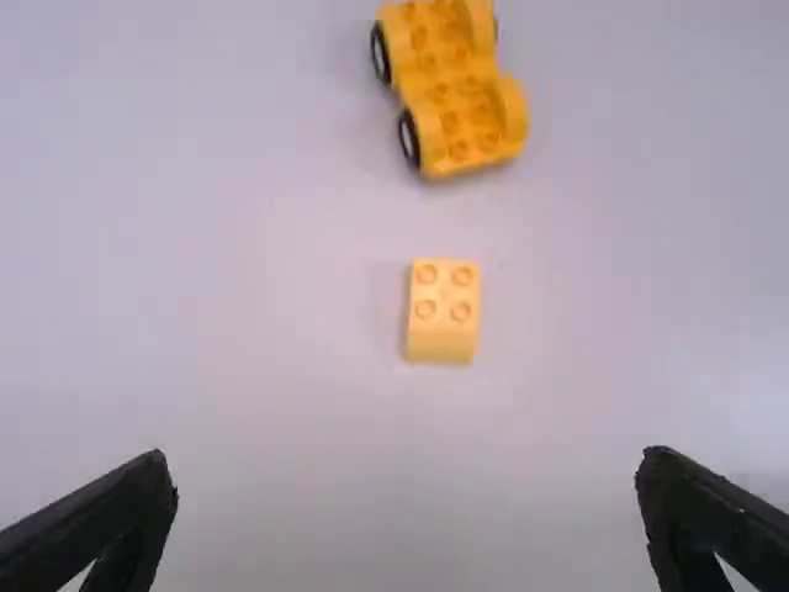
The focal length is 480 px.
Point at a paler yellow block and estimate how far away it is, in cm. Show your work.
Location: (441, 333)
Edge pixels: (440, 362), (446, 260)
Apparent span = sqrt((446 - 440)^2 + (362 - 260)^2) = 102 px
Physical span ≈ 4.8 cm
Depth = focal length * physical span / apparent span = 480 * 4.8 / 102 = 22.6 cm
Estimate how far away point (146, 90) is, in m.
0.250
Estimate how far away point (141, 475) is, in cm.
8.3
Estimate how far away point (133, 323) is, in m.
0.228
